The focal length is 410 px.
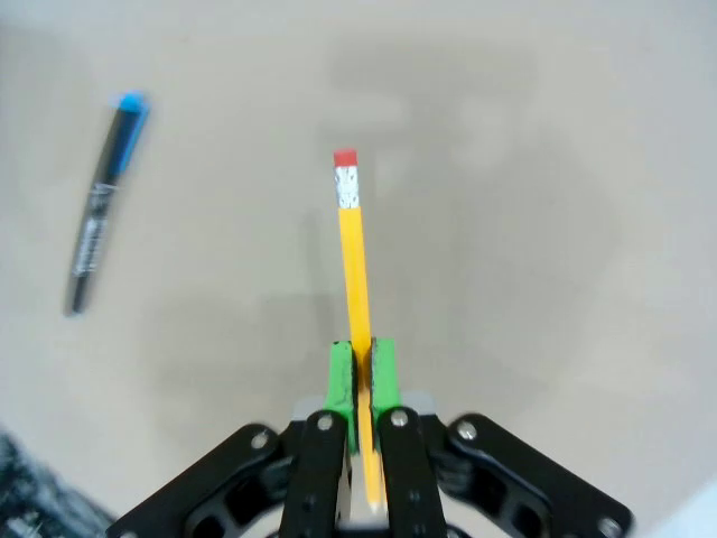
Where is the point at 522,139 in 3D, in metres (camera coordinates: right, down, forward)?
(0.065, -0.056, 0.148)

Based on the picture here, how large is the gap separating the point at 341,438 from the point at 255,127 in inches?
4.83

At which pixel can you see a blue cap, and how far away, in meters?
[130,121], 0.149 meters

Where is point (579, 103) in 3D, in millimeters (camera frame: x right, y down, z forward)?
(90, -72, 139)

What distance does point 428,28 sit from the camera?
133 millimetres

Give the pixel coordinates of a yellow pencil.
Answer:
(355, 258)

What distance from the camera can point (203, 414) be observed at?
218 mm

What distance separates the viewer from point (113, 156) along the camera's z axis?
0.155 meters

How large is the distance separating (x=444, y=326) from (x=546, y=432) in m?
0.096

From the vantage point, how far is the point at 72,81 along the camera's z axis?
0.481ft

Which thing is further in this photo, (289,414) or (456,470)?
(289,414)

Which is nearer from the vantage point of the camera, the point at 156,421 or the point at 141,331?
the point at 141,331

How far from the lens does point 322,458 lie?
8.9 centimetres

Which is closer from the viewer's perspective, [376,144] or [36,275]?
[376,144]

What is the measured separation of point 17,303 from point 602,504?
31.4cm

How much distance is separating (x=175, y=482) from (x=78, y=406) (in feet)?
0.732

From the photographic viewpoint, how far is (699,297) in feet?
0.545

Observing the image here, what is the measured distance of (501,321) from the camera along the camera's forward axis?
18.0cm

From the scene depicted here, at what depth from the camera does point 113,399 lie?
223 mm
